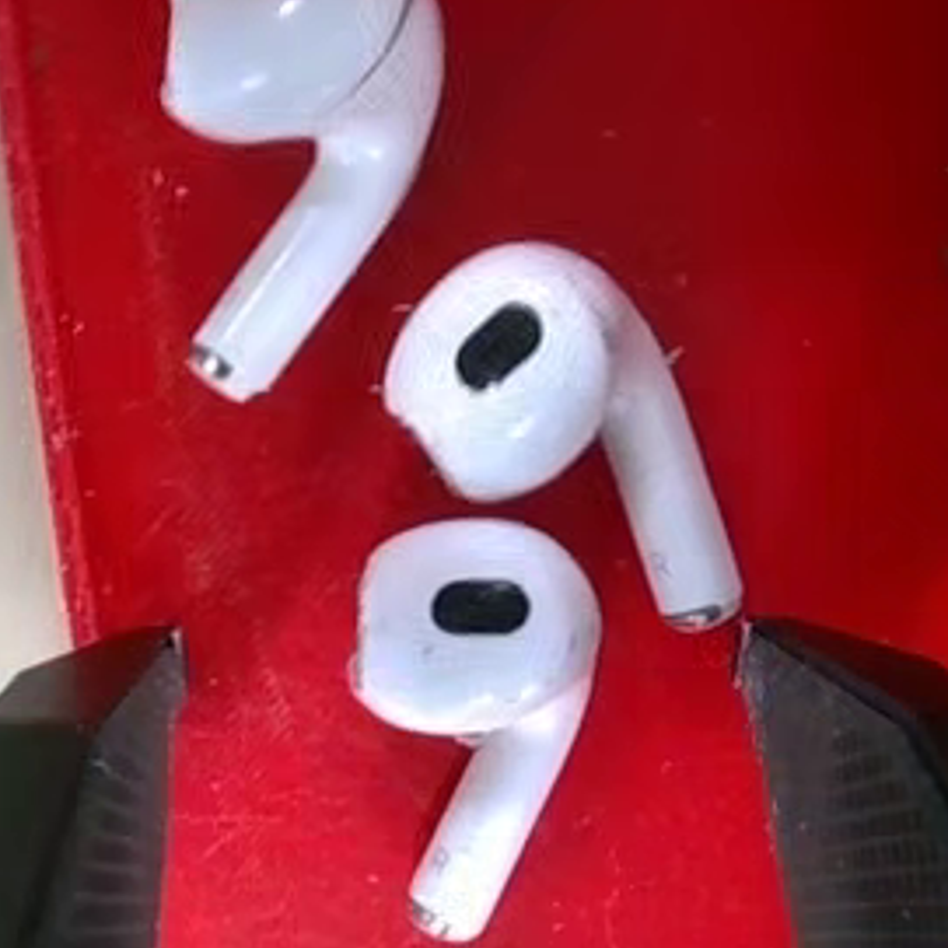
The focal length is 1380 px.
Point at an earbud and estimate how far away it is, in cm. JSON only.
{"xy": [526, 355], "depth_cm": 10.0}
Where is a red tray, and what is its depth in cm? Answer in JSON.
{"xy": [869, 29], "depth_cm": 10.4}
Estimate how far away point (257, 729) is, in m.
0.112
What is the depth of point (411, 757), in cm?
11.2
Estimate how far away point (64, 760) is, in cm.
7.9
